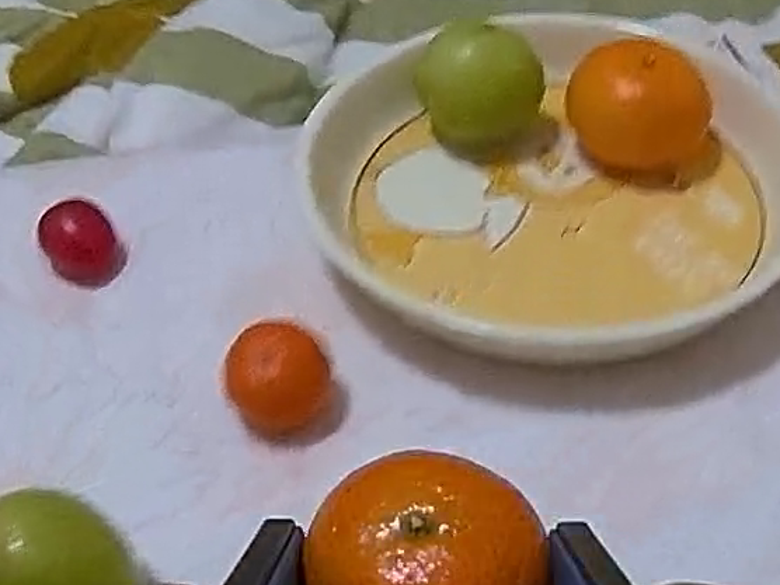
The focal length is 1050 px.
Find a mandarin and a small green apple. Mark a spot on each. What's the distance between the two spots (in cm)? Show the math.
Mandarin: pixel (427, 573), depth ≈ 12.2 cm
Small green apple: pixel (480, 86), depth ≈ 41.4 cm
Difference across the image ≈ 12.0 cm
Depth difference = 41.4 - 12.2 = 29.2 cm
Distance = √(difference across the image² + depth difference²) = √(12.0² + 29.2²) = 31.6 cm
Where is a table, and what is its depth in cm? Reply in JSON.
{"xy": [685, 458], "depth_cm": 32.9}
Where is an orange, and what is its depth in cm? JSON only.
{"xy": [639, 105], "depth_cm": 39.9}
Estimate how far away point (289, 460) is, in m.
0.339
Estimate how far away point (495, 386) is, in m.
0.356
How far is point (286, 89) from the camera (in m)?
0.804
